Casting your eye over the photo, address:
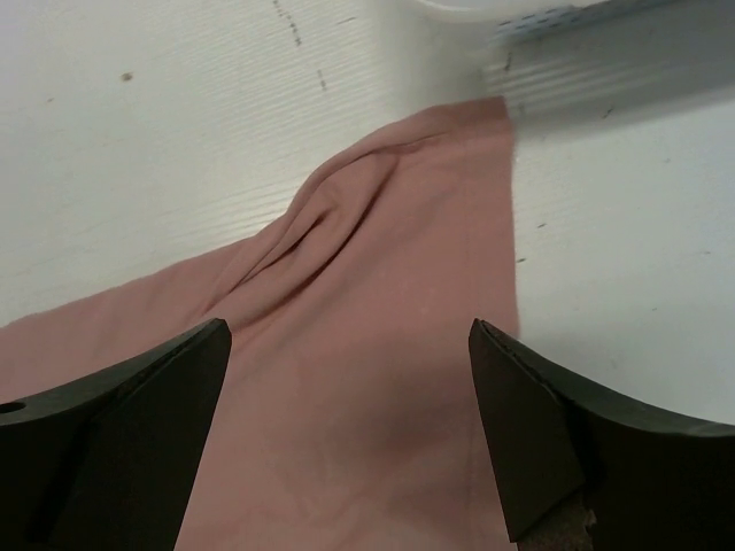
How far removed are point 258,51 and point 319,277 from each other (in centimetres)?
14.3

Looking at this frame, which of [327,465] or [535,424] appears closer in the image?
[535,424]

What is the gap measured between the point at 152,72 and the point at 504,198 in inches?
9.05

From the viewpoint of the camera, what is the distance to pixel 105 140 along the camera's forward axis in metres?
0.283

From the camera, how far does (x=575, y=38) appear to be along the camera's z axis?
0.244 m

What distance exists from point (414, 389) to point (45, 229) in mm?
255

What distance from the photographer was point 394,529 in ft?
0.825

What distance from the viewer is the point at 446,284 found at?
9.86 inches

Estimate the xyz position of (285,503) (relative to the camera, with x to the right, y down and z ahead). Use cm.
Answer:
(-4.8, 12.9, 26.1)

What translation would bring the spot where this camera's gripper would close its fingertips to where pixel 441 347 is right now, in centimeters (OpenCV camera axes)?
(4.7, 1.9, 10.1)

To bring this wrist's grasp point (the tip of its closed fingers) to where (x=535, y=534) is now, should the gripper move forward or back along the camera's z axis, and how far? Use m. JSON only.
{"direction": "back", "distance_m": 0.055}

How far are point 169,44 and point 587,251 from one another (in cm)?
27.9

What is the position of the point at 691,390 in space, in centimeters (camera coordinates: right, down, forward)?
(16.8, 5.6, 23.1)

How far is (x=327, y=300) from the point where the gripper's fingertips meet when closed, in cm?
11.2

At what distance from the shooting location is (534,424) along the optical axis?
9.5 cm

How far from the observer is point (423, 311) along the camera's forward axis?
0.252 metres

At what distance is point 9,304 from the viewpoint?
289mm

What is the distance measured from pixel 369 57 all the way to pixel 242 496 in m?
0.268

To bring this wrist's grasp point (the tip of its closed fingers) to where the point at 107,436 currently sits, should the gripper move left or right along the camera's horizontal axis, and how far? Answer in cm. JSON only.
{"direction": "left", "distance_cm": 4.1}

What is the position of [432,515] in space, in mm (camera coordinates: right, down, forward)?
(36, 130, 248)

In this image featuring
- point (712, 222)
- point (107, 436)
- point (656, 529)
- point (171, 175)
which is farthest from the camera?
point (171, 175)

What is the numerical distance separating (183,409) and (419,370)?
0.159 metres

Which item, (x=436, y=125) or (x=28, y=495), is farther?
(x=436, y=125)

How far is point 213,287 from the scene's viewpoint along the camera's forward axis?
0.269m

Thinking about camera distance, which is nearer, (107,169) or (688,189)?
(688,189)

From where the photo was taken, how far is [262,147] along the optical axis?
10.56 inches

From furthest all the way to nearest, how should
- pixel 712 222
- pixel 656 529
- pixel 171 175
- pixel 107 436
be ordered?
pixel 171 175
pixel 712 222
pixel 107 436
pixel 656 529
